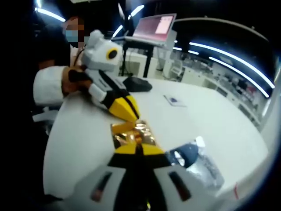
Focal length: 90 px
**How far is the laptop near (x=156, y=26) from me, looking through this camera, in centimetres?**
Roughly 43.4 cm.

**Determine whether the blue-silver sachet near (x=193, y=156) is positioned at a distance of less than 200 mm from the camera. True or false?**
true

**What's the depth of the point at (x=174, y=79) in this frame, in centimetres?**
Roughly 326.4 cm.

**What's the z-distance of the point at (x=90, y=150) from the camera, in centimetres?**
Somewhere near 10.4 cm.

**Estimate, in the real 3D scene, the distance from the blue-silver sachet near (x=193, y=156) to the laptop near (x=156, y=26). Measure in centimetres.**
I get 67.2 cm.

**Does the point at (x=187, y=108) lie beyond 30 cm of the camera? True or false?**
false

